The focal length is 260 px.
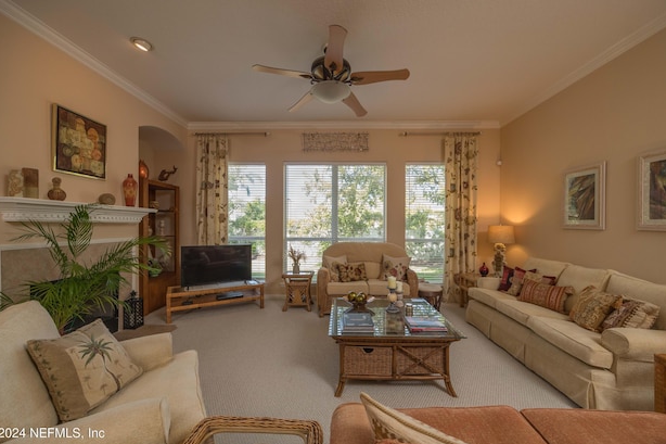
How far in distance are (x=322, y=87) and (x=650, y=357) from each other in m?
3.23

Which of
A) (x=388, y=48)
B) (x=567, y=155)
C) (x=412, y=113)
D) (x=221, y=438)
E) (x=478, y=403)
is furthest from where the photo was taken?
(x=412, y=113)

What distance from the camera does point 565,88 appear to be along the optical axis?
3.23m

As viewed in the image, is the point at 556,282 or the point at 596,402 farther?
the point at 556,282

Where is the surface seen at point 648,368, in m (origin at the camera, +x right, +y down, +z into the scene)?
(2.20, 1.02, 1.79)

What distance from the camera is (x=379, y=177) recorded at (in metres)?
4.72

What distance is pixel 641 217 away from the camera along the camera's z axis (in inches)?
95.4

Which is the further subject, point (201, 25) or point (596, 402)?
point (201, 25)

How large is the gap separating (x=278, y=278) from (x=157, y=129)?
3055mm

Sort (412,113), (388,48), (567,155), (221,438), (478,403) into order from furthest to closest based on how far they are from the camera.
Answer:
(412,113) > (567,155) > (388,48) > (478,403) > (221,438)

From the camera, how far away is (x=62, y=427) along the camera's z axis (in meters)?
0.96

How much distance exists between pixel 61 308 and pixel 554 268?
4.83m

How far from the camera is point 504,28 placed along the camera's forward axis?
2298 mm

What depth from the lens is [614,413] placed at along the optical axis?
4.01 feet

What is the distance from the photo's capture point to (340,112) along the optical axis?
4131 mm

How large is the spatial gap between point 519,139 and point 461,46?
239 cm

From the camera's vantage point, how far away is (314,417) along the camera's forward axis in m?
1.82

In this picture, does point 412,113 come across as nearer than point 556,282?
No

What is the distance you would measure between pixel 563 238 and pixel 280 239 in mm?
4164

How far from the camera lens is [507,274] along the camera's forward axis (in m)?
3.40

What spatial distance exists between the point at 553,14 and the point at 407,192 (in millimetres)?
2837

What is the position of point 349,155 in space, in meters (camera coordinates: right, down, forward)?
(0.31, -1.20, 4.68)

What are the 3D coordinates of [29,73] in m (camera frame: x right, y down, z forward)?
(-2.64, -1.29, 2.26)
